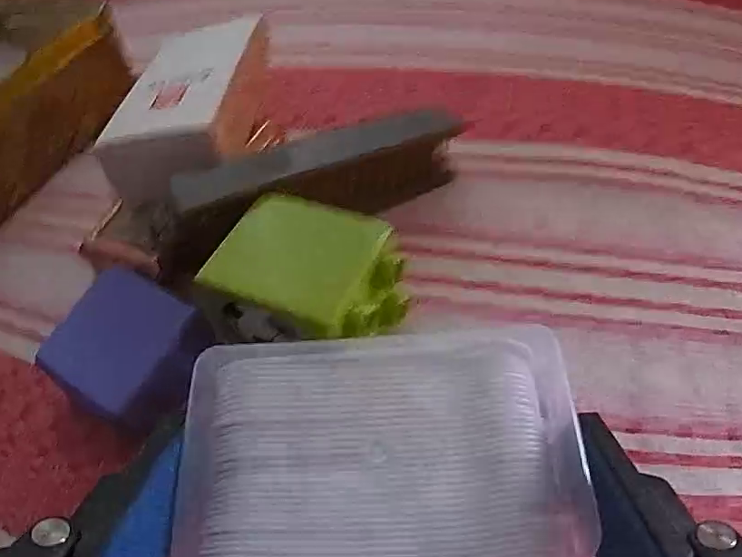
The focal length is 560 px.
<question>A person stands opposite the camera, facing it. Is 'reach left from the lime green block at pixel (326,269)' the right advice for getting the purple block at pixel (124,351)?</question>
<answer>No.</answer>
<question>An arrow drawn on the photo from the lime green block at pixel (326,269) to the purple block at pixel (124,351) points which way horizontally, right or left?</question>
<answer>Left.</answer>
